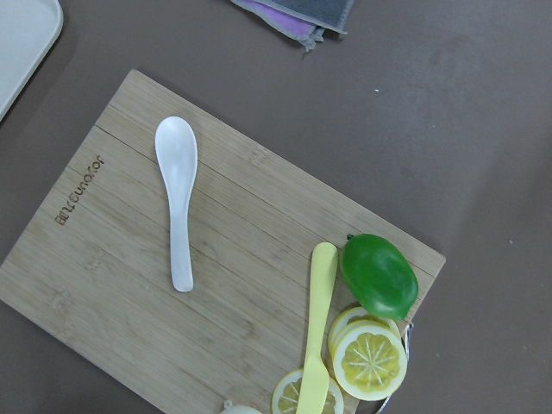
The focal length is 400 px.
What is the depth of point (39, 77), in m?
0.39
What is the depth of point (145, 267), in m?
0.35
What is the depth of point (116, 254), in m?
0.35
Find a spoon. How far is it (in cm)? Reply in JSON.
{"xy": [177, 198], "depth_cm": 33.9}
